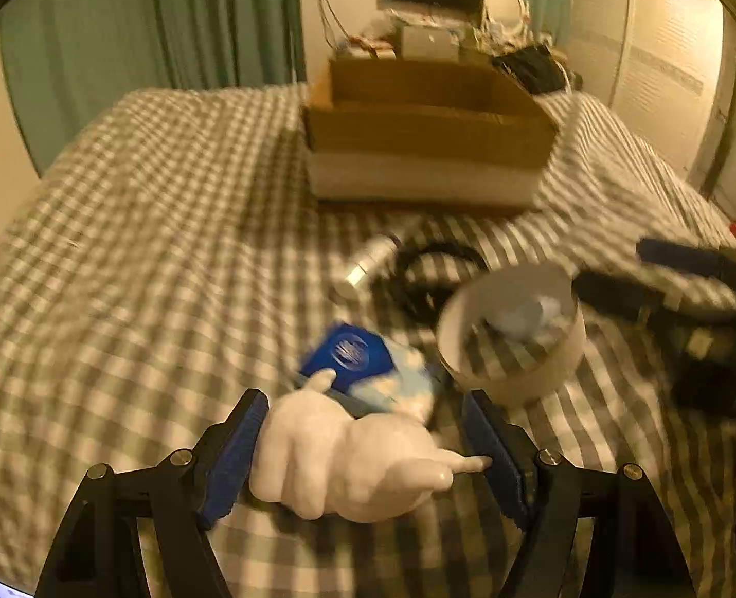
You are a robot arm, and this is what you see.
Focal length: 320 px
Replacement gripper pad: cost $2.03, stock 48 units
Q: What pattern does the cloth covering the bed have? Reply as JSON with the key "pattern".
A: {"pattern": "checked"}
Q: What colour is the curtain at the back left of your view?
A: Green
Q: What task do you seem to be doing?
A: Picking up a white figurine
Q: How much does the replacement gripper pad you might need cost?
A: $2.03
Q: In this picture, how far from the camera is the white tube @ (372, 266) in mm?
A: approx. 226 millimeters
